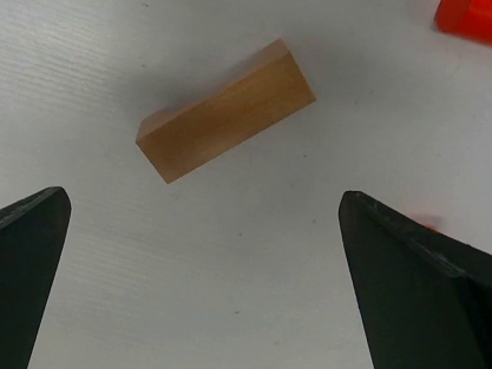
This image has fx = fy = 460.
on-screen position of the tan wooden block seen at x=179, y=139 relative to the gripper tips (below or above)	above
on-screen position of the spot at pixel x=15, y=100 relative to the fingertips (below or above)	above
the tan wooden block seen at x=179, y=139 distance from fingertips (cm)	5.0
